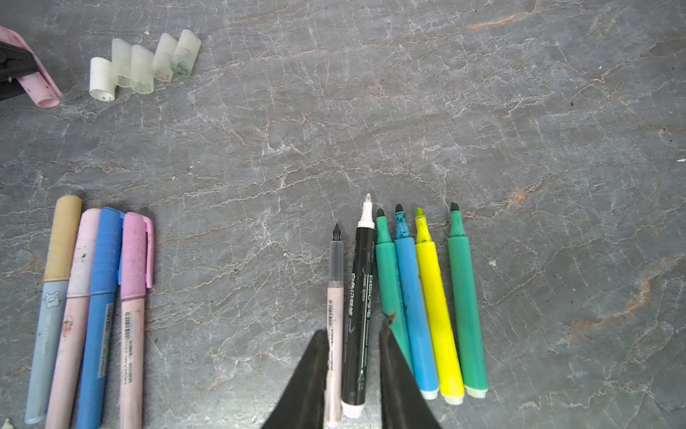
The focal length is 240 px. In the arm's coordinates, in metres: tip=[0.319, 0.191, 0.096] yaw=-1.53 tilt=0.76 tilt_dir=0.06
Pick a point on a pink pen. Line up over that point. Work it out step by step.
Pink pen: pixel (139, 237)
Going straight down, the gripper lands at: (351, 318)
Offset right in the picture ≈ -0.154 m
Offset up in the picture ≈ 0.051 m
Picture right, in the arm's axes = (cos(yaw), sin(yaw)) = (cos(-1.53), sin(-1.53)) = (0.041, -0.999)
Picture up, in the arm's axes = (-sin(yaw), cos(yaw)) = (0.999, 0.041)
Move = offset right × picture right + offset up × picture up = -0.154 × (0.041, -0.999) + 0.051 × (0.999, 0.041) = (0.045, 0.156) m
Goal = tip + move = (0.319, 0.191) + (0.045, 0.156) = (0.364, 0.347) m
Distance to move = √(0.045² + 0.156²) = 0.162 m
Lined up before the move (within 0.02 m)? 0.162 ≥ 0.02, so no
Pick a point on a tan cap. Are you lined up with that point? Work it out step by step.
Tan cap: pixel (68, 209)
Going straight down, the gripper lands at: (351, 318)
Offset right in the picture ≈ -0.208 m
Offset up in the picture ≈ 0.071 m
Picture right, in the arm's axes = (cos(yaw), sin(yaw)) = (cos(-1.53), sin(-1.53)) = (0.041, -0.999)
Picture up, in the arm's axes = (-sin(yaw), cos(yaw)) = (0.999, 0.041)
Move = offset right × picture right + offset up × picture up = -0.208 × (0.041, -0.999) + 0.071 × (0.999, 0.041) = (0.062, 0.211) m
Goal = tip + move = (0.319, 0.191) + (0.062, 0.211) = (0.381, 0.402) m
Distance to move = √(0.062² + 0.211²) = 0.220 m
Lined up (within 0.02 m)? 0.220 ≥ 0.02, so no
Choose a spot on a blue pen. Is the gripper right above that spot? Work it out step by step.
Blue pen: pixel (411, 283)
Going straight down, the gripper lands at: (351, 318)
Offset right in the picture ≈ 0.041 m
Offset up in the picture ≈ 0.020 m
Picture right, in the arm's axes = (cos(yaw), sin(yaw)) = (cos(-1.53), sin(-1.53)) = (0.041, -0.999)
Picture up, in the arm's axes = (-sin(yaw), cos(yaw)) = (0.999, 0.041)
Move = offset right × picture right + offset up × picture up = 0.041 × (0.041, -0.999) + 0.020 × (0.999, 0.041) = (0.022, -0.040) m
Goal = tip + move = (0.319, 0.191) + (0.022, -0.040) = (0.341, 0.151) m
Distance to move = √(0.022² + (-0.040)²) = 0.046 m
Lined up (within 0.02 m)? 0.046 ≥ 0.02, so no
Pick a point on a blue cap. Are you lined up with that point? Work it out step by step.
Blue cap: pixel (108, 245)
Going straight down, the gripper lands at: (351, 318)
Offset right in the picture ≈ -0.174 m
Offset up in the picture ≈ 0.046 m
Picture right, in the arm's axes = (cos(yaw), sin(yaw)) = (cos(-1.53), sin(-1.53)) = (0.041, -0.999)
Picture up, in the arm's axes = (-sin(yaw), cos(yaw)) = (0.999, 0.041)
Move = offset right × picture right + offset up × picture up = -0.174 × (0.041, -0.999) + 0.046 × (0.999, 0.041) = (0.039, 0.176) m
Goal = tip + move = (0.319, 0.191) + (0.039, 0.176) = (0.358, 0.367) m
Distance to move = √(0.039² + 0.176²) = 0.180 m
Lined up (within 0.02 m)? 0.180 ≥ 0.02, so no
